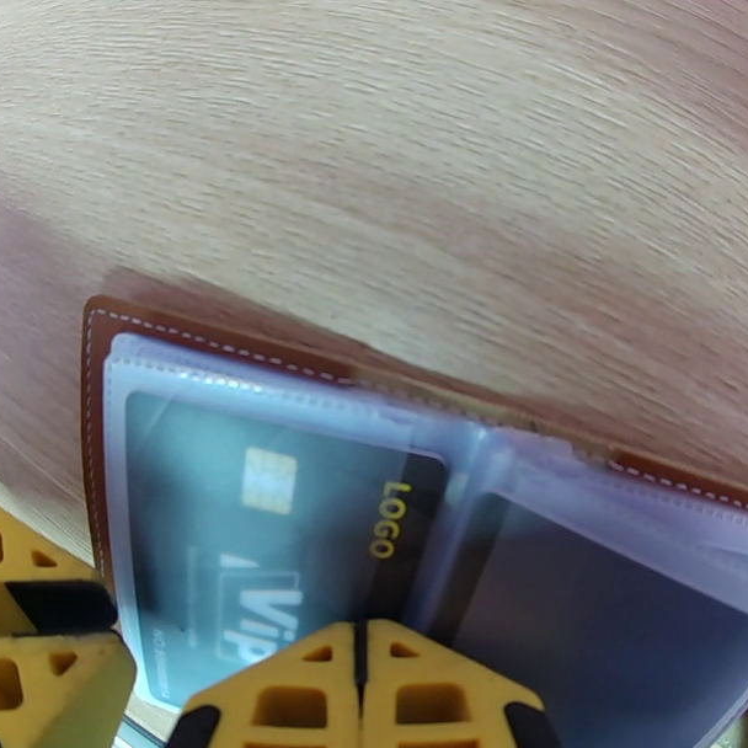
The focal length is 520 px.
how far till the fingertips are even with the dark credit card seen at (274,530)
I need it in inches.

about 0.3 inches

In order to align with the dark credit card seen at (274,530), should the arm translate left or right?

left

